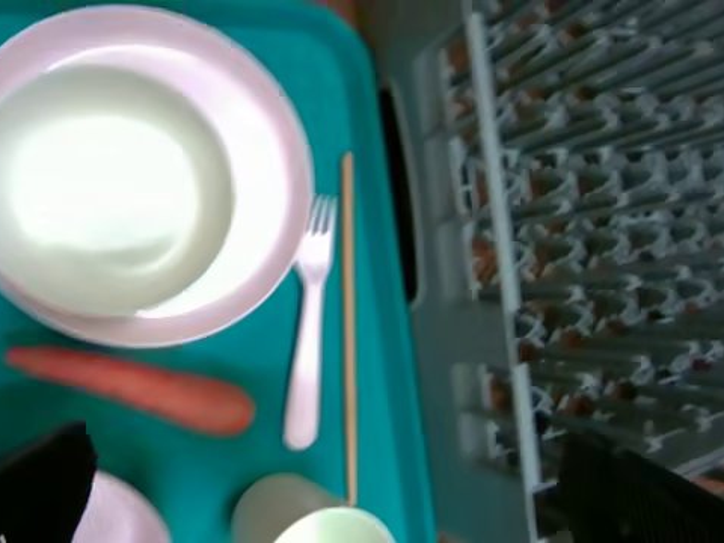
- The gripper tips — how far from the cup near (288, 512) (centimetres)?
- 16.5 centimetres
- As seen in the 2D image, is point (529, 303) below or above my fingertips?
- above
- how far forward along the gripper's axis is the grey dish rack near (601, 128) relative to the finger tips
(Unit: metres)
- 0.254 metres
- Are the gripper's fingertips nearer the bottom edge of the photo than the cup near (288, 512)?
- no
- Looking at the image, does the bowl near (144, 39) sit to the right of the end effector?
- no
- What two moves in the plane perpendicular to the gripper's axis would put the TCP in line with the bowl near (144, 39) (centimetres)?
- 10.2 centimetres left; 6.9 centimetres up
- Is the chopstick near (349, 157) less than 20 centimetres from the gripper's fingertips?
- no
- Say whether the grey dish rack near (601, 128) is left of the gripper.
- no
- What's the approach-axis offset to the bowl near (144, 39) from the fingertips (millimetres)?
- 228 millimetres
